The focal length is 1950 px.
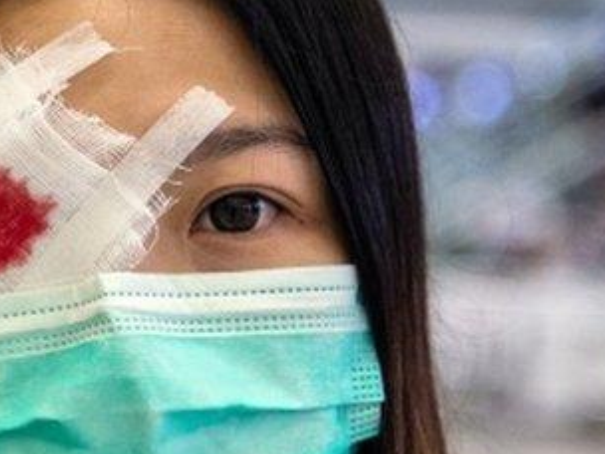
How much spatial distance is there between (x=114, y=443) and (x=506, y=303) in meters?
12.3

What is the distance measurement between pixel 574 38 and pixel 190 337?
17637mm

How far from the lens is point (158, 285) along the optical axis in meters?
1.34

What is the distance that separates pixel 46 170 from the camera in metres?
1.36

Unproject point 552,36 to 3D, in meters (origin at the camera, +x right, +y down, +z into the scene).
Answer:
(2.51, -1.92, 20.30)

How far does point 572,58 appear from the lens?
17.4 m

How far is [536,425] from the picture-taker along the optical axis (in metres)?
13.4

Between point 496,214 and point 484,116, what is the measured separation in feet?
6.92

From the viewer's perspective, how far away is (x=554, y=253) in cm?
1365

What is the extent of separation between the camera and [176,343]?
1.34 m

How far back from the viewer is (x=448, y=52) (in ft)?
75.7

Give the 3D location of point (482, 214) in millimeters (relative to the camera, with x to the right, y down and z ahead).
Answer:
(1404, -97, 15597)

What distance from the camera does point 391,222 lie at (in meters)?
1.40

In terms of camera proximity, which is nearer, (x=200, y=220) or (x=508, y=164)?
(x=200, y=220)

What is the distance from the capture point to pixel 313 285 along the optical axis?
4.53 ft

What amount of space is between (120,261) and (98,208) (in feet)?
0.14

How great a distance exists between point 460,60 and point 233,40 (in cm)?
2175

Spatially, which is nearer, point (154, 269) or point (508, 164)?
point (154, 269)

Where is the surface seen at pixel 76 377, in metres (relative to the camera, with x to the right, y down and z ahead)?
(-0.15, 0.10, 1.33)

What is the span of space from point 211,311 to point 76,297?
10 cm
